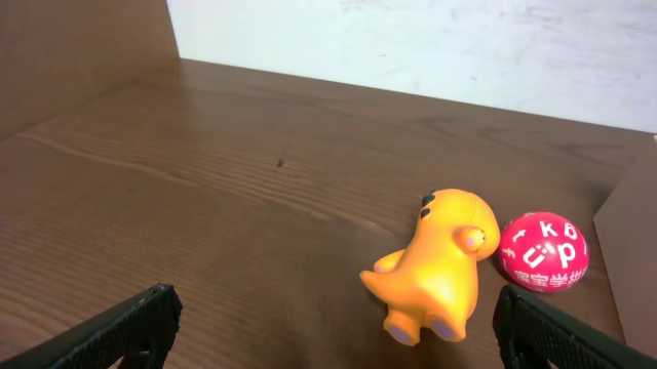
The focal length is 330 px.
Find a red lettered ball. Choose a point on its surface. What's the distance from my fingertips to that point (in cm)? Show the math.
Where the fingertips would meet: at (328, 303), depth ≈ 9.5 cm
Red lettered ball: at (544, 251), depth ≈ 24.5 cm
Ahead = object depth - fingertip depth = 24.5 - 9.5 = 15.0 cm
Right of the fingertips ≈ 15.9 cm
Down from the fingertips ≈ 1.6 cm
Total distance = sqrt(ahead^2 + right^2 + down^2) = sqrt(15.0^2 + 15.9^2 + 1.6^2) = 21.9 cm
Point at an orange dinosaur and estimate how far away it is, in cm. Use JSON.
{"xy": [442, 271], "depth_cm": 21.4}
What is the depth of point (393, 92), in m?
0.591
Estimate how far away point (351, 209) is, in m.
0.350
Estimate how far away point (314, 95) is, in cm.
57.2
